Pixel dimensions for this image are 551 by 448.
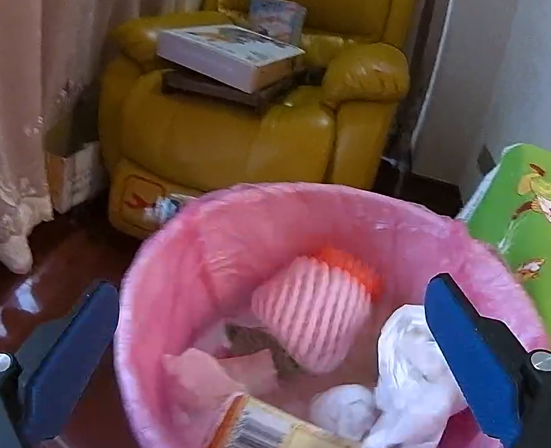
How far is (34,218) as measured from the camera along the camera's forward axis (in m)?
1.002

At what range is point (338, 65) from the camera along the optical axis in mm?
939

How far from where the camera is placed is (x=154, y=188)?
1050 mm

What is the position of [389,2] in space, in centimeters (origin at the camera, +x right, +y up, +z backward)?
(43.3, 81.6, -123.5)

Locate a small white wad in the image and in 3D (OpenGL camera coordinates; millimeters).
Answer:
[342,408], at (44, -124, -237)

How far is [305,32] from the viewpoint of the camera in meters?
1.331

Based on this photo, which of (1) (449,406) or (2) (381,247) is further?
(2) (381,247)

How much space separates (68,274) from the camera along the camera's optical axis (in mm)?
1036

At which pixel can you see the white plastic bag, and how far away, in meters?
(409, 394), 0.187 meters

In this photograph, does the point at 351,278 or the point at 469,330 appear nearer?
the point at 469,330

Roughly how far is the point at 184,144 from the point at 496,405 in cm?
97.6

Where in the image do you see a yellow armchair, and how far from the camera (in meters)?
(260, 99), 0.927 meters

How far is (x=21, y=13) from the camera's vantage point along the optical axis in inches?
27.07

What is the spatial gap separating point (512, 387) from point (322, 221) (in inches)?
8.86

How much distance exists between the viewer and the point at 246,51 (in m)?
0.939

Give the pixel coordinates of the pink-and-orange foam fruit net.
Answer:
(315,314)

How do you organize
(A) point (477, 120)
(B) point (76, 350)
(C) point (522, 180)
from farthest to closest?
(A) point (477, 120) → (C) point (522, 180) → (B) point (76, 350)

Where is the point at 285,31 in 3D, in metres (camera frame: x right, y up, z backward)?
(0.035, 0.638, -1.176)

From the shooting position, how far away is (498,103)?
1.297m

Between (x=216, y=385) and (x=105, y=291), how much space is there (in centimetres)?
11.0

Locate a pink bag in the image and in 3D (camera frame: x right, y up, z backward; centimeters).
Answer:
(208,237), at (-4.3, -0.9, -24.9)

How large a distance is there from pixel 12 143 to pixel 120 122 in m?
0.327
